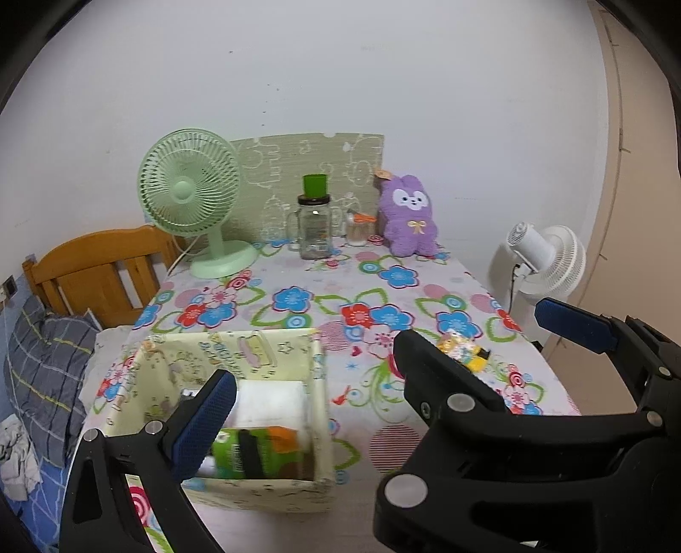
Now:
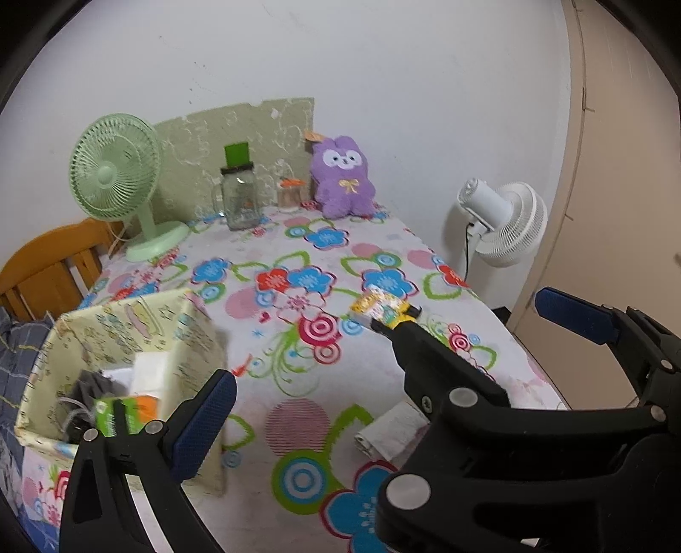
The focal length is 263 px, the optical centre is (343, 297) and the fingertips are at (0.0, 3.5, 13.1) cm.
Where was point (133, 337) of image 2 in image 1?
[239, 365]
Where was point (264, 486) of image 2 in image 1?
[370, 499]
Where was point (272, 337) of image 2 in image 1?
[366, 370]
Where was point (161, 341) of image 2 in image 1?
[270, 371]
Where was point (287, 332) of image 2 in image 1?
[379, 367]
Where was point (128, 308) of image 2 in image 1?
[241, 340]
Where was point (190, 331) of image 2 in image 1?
[324, 370]
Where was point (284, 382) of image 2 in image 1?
[382, 411]
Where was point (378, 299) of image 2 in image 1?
[457, 342]
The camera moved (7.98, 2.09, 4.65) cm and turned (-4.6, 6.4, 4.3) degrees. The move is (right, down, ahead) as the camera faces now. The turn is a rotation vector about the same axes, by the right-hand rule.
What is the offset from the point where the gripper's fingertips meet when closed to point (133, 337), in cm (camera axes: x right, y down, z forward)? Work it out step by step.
In image 1: (239, 365)
Lens distortion: too large to triangulate
Depth by eye ≈ 20.2 cm
Right of the camera ≈ -21.3 cm
Down from the camera ≈ 4.0 cm
Offset = (right, down, depth) − fingertips = (-21.3, 4.0, 20.2) − (0.0, 3.5, 13.1) = (-21.3, 0.5, 7.1) cm
Between the fingers? no
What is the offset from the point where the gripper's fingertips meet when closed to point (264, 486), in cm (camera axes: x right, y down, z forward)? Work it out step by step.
In image 1: (370, 499)
Lens distortion: too large to triangulate
Depth by eye ≈ 16.3 cm
Right of the camera ≈ -6.3 cm
Down from the camera ≈ 15.1 cm
Offset = (right, down, depth) − fingertips = (-6.3, 15.1, 16.3) − (0.0, 3.5, 13.1) = (-6.3, 11.6, 3.2) cm
Between the fingers? no
